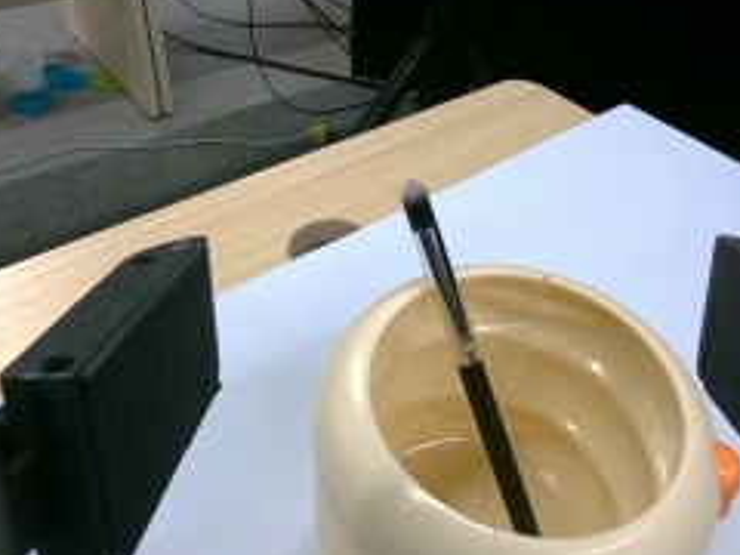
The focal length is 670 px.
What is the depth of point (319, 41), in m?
2.01
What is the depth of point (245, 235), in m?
0.37
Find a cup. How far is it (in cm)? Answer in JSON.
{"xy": [615, 473], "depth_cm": 20.0}
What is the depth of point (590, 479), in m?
0.21
